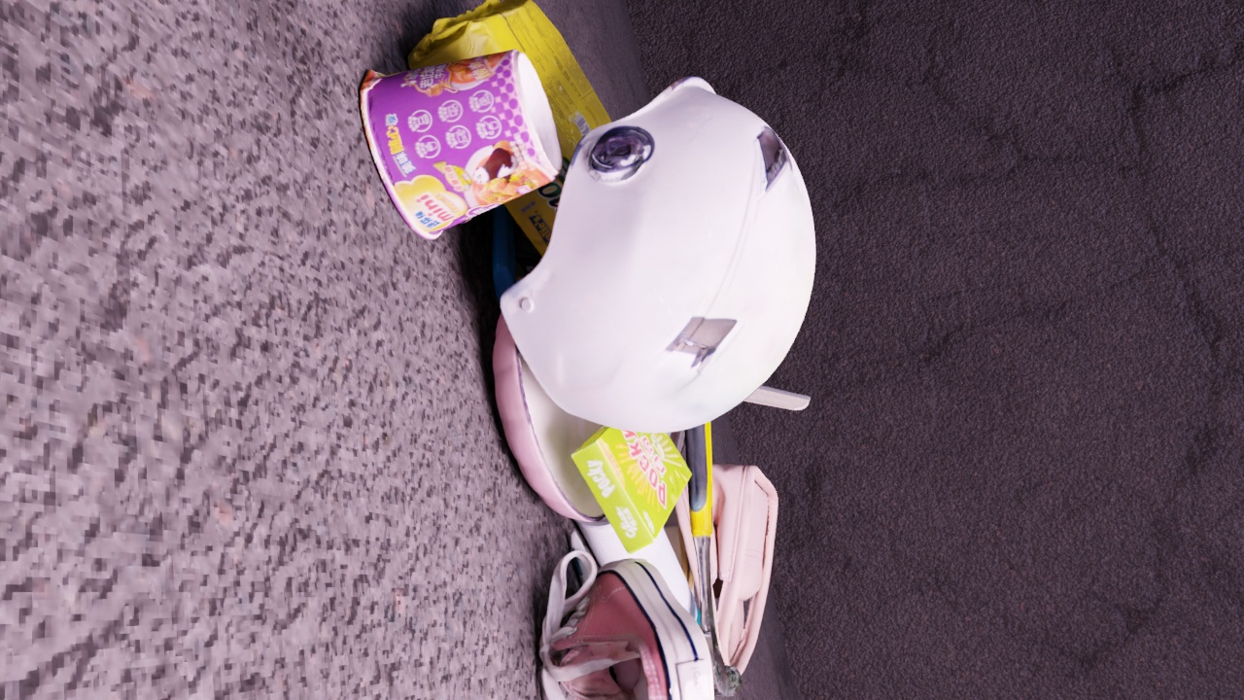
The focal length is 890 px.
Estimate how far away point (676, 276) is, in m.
0.553
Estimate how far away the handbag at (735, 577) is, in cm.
99.0
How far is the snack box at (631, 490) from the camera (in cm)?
70.4
